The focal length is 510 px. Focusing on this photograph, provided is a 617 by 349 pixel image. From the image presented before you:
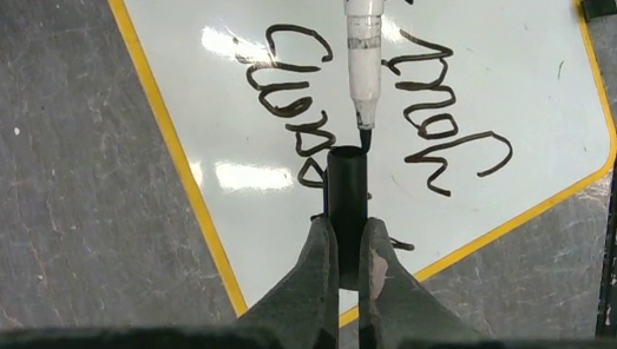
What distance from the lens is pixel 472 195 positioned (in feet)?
0.969

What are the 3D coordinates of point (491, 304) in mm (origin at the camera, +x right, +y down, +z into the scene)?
(154, 110, 416)

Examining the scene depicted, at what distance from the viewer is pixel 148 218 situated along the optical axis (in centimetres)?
50.9

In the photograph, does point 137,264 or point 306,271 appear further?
point 137,264

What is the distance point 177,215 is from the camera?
1.632 feet

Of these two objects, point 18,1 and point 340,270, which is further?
point 18,1

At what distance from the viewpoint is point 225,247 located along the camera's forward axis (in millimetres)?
249

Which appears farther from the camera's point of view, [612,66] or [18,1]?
[18,1]

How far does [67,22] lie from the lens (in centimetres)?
48.8

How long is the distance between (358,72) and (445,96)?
176mm

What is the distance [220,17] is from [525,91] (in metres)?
0.190

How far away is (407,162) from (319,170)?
0.173ft

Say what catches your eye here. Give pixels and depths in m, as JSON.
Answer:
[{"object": "black marker cap", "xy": [346, 191], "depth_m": 0.135}]

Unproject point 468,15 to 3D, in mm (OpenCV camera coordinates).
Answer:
(96, -95, 295)

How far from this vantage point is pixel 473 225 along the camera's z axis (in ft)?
0.970

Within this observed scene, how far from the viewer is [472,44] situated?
0.969 feet

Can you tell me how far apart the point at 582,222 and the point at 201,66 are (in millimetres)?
307

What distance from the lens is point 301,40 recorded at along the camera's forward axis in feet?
0.854
